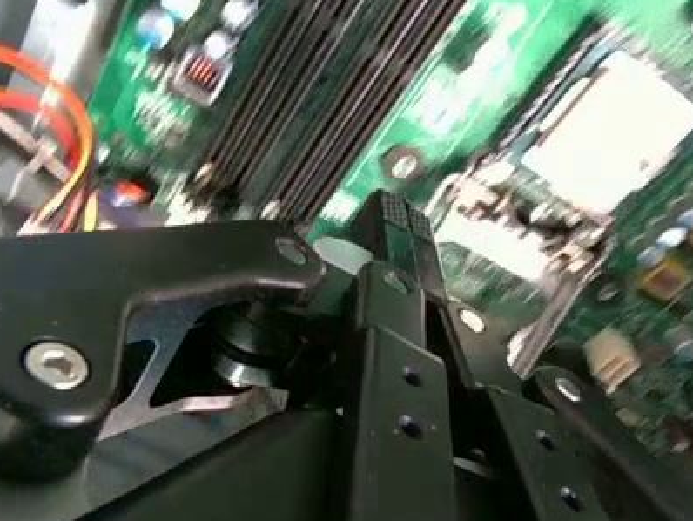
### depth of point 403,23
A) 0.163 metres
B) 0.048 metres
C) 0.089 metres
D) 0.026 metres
A)

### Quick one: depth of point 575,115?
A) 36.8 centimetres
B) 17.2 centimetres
B)

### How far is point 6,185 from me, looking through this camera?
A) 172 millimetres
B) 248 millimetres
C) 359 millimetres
A)

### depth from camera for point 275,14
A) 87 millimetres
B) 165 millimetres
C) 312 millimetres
B)

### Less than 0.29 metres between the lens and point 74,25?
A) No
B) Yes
B)

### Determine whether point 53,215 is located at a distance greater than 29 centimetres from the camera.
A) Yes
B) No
B)

